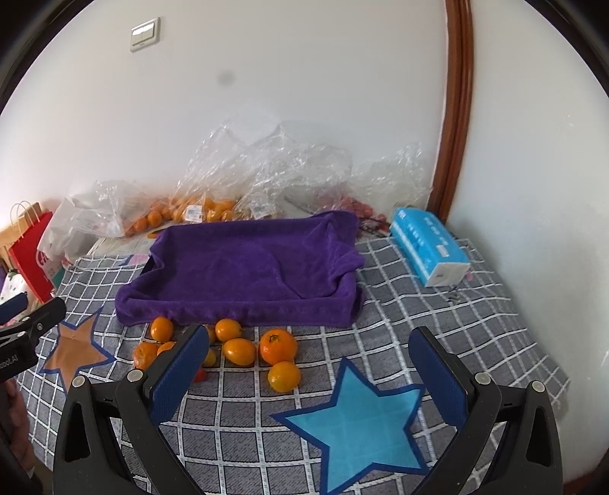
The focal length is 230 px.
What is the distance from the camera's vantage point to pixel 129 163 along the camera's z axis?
470 millimetres

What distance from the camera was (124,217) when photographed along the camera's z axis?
1.248 ft

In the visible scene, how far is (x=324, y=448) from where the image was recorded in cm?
17.3

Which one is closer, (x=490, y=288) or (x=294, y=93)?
(x=490, y=288)

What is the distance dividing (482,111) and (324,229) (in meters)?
0.508

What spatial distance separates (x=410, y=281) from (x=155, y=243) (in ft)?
1.504

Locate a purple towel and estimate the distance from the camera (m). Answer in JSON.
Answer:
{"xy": [247, 266], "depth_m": 0.379}

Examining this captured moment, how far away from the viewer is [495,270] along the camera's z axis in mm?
424

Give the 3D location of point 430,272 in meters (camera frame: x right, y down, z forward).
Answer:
(0.189, 0.020, 0.328)

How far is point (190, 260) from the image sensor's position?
0.388 m

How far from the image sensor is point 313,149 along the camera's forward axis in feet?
1.102

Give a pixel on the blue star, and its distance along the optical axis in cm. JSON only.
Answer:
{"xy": [362, 415], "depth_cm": 20.1}

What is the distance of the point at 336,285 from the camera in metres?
0.334

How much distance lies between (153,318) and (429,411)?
374 millimetres

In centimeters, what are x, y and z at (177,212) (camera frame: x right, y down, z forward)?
(-31.3, -11.3, 49.4)

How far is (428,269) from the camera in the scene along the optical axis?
1.095 feet

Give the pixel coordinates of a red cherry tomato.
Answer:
(200, 374)

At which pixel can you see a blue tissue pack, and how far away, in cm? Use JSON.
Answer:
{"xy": [428, 243], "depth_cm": 34.2}

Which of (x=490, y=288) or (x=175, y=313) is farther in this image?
(x=490, y=288)

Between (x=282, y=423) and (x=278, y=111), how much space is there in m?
0.575

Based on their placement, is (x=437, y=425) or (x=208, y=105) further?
(x=208, y=105)
